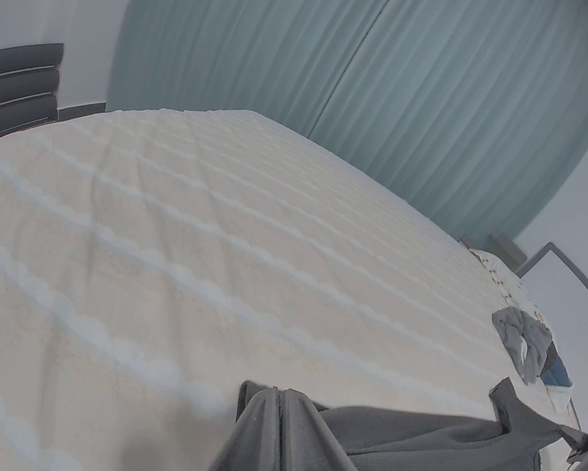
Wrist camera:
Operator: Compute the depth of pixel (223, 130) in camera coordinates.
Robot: Pixel (223, 130) sits about 581 millimetres away.
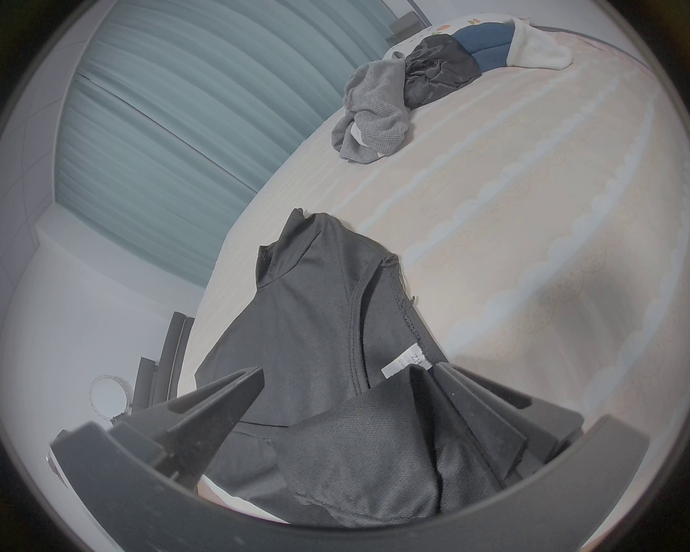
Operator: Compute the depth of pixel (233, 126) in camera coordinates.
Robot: Pixel (233, 126) sits about 1010 millimetres away.
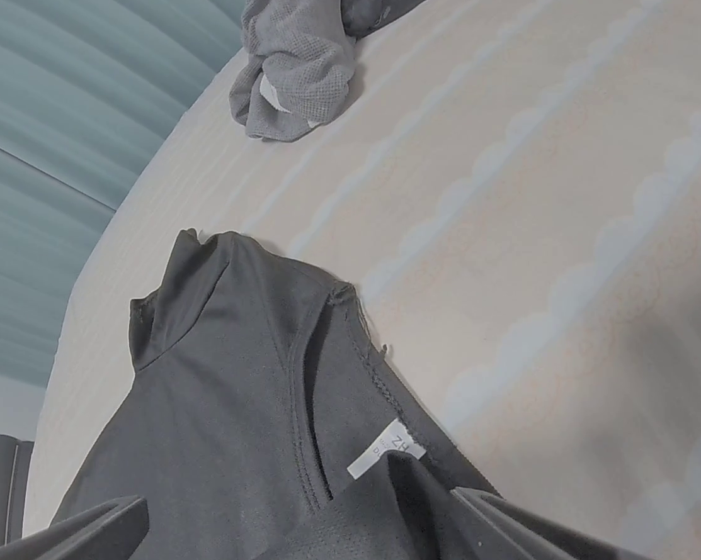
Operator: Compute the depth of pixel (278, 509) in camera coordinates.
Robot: Pixel (278, 509) sits about 136 millimetres away.
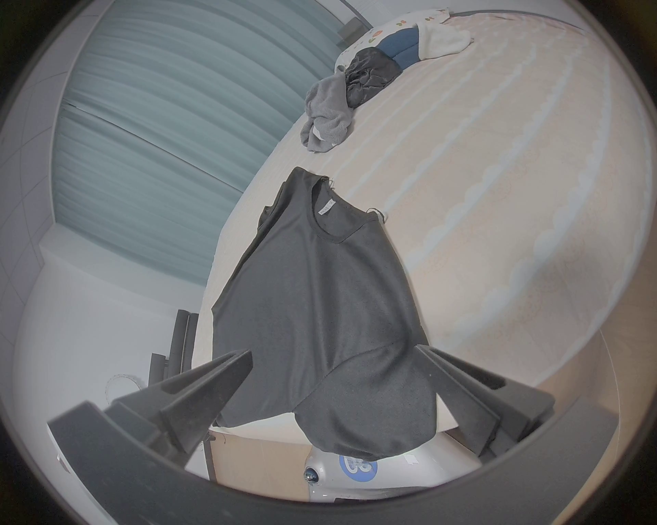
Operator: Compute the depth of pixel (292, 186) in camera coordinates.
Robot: Pixel (292, 186) sits about 399 millimetres away.
